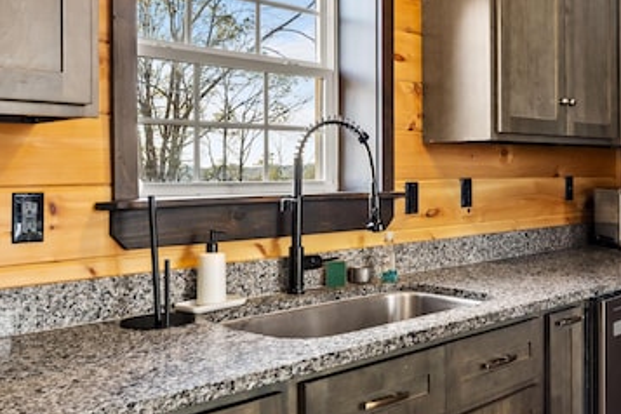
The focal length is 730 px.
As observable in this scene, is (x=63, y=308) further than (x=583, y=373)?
No

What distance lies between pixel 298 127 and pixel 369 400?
3.74ft

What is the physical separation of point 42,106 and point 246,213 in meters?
0.78

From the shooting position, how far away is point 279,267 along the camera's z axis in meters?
2.21

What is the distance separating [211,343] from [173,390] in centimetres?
33

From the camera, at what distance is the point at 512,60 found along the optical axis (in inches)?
99.3

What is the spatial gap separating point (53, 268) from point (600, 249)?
2.43 meters

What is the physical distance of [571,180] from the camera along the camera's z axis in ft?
11.1

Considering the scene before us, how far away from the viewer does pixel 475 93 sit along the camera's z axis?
8.26 feet

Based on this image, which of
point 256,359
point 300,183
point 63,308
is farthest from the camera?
point 300,183

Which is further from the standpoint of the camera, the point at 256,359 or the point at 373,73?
the point at 373,73

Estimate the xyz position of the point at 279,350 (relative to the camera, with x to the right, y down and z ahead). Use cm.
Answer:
(-6, 29, 150)

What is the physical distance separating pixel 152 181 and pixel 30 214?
433 millimetres

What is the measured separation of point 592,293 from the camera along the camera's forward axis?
221 centimetres

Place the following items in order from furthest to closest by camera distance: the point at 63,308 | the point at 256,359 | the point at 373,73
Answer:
the point at 373,73, the point at 63,308, the point at 256,359

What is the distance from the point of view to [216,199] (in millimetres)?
2072

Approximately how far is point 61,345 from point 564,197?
8.10 feet

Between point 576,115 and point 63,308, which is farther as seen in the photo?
point 576,115

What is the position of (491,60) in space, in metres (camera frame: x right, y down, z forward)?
(0.63, -0.51, 2.48)

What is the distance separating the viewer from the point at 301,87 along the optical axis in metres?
2.52

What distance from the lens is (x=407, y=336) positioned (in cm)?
165

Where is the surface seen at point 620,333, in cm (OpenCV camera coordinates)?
(102, 42, 233)

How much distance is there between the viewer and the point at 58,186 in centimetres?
180
